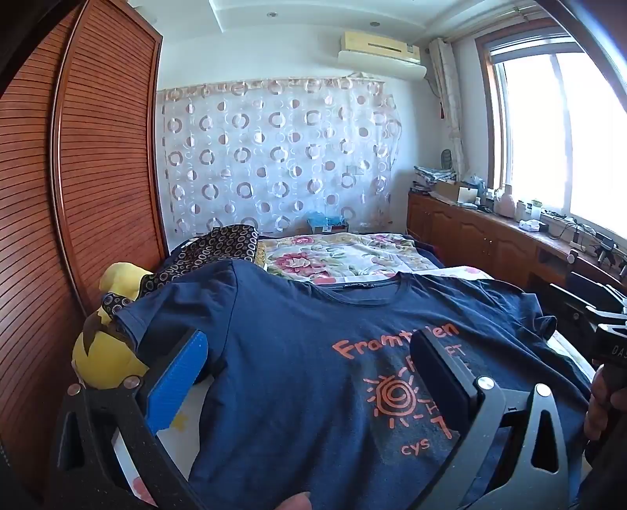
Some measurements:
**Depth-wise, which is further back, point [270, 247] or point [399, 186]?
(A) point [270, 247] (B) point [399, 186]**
(B)

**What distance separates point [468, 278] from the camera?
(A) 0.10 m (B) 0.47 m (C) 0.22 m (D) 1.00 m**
(B)

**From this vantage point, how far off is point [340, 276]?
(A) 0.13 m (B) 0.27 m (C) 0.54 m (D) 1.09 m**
(D)

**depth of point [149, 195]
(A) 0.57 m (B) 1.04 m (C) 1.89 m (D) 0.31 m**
(B)

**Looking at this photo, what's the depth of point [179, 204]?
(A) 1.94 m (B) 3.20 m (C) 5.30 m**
(A)

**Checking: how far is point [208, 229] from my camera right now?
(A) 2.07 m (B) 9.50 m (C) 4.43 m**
(A)

